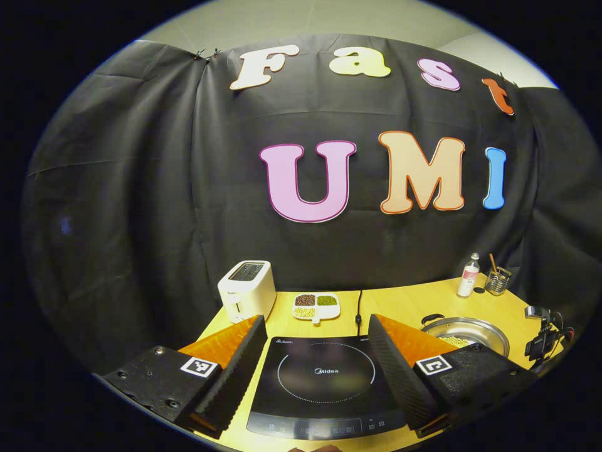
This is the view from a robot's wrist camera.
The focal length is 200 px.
Relative to the camera, the spot at <428, 236> sits at a depth of 60.8 centimetres.
From where the picture was taken, the spot at <279, 151> is about 61.6 centimetres away.
Weighing the white toaster seen at <246, 290> against the spot at <169, 321> for camera distance, the nearer is the white toaster seen at <246, 290>.
Of the pot seen at <466, 331> and the spot at <384, 98>, the one with the larger depth is the spot at <384, 98>.
From where the picture was taken, the cooktop seen at <325, 376> is about 28.6 centimetres away.
Of the spot at <318, 127> and the spot at <224, 189>, the one with the larger depth is the spot at <224, 189>.
In this image, the depth of the spot at <288, 110> is roughly 57.7 centimetres.
